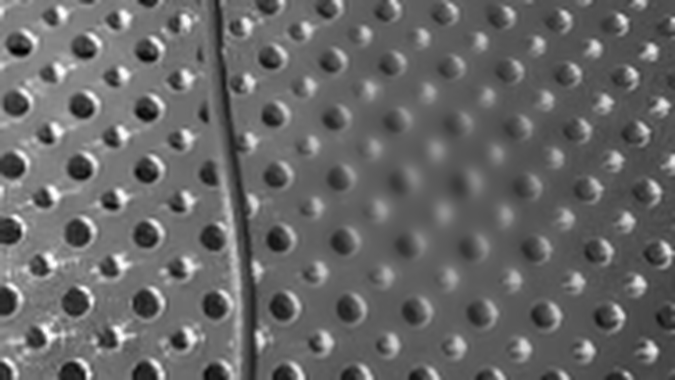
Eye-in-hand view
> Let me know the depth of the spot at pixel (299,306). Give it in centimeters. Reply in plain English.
In camera coordinates, the spot at pixel (299,306) has a depth of 32.2 cm.
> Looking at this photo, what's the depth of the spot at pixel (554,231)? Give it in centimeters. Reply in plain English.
The spot at pixel (554,231) appears at a camera distance of 35.2 cm.
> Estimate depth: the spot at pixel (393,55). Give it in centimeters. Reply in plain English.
The spot at pixel (393,55) has a depth from the camera of 35.7 cm.
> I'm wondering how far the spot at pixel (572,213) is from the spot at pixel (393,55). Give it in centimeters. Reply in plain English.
Straight-line distance, the spot at pixel (393,55) to the spot at pixel (572,213): 7.4 cm.
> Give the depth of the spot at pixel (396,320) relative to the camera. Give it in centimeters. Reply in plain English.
Seen from the camera, the spot at pixel (396,320) lies at a depth of 32.8 cm.
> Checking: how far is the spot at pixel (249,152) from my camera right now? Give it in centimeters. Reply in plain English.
The camera's distance to the spot at pixel (249,152) comes out to 33.2 cm.
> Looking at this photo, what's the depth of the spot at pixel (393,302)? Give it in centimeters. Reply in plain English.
The image puts the spot at pixel (393,302) at a depth of 33.0 cm.
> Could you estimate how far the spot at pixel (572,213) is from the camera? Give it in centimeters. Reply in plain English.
The camera's distance to the spot at pixel (572,213) comes out to 35.6 cm.
